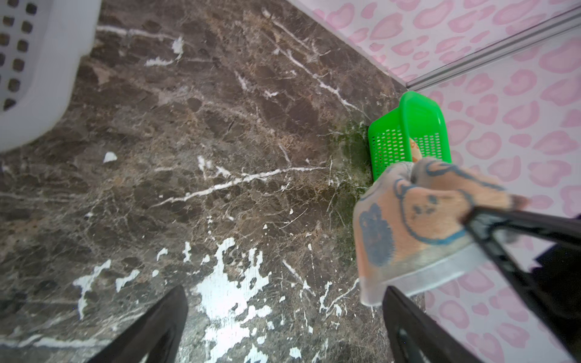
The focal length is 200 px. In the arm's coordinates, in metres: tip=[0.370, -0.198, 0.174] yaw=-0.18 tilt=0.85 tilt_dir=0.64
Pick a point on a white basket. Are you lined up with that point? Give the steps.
White basket: pixel (47, 29)
Spot straight below the gripper: (186, 245)
Offset right in the image ≈ -0.096 m
Offset up in the image ≈ 0.125 m
Image right, in the arm's axes = (cos(yaw), sin(yaw)) = (cos(-0.18), sin(-0.18)) = (0.984, -0.179)
Image up, in the arm's axes = (-sin(yaw), cos(yaw)) = (0.179, 0.984)
Move = offset right × image right + offset up × image up = -0.096 × (0.984, -0.179) + 0.125 × (0.179, 0.984) = (-0.072, 0.140) m
Goal = tip + move = (0.370, -0.198) + (-0.072, 0.140) = (0.298, -0.058) m
Distance to move = √((-0.072)² + 0.140²) = 0.157 m
Lined up (within 0.02 m)? 0.157 ≥ 0.02, so no
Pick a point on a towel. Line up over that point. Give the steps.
Towel: pixel (428, 197)
Spot straight below the gripper: (186, 245)
Offset right in the image ≈ 0.129 m
Offset up in the image ≈ 0.045 m
Image right, in the arm's axes = (cos(yaw), sin(yaw)) = (cos(-0.18), sin(-0.18)) = (0.984, -0.179)
Image up, in the arm's axes = (-sin(yaw), cos(yaw)) = (0.179, 0.984)
Move = offset right × image right + offset up × image up = 0.129 × (0.984, -0.179) + 0.045 × (0.179, 0.984) = (0.135, 0.021) m
Goal = tip + move = (0.370, -0.198) + (0.135, 0.021) = (0.505, -0.177) m
Distance to move = √(0.135² + 0.021²) = 0.137 m
Lined up to begin with (within 0.02 m)? 0.137 ≥ 0.02, so no
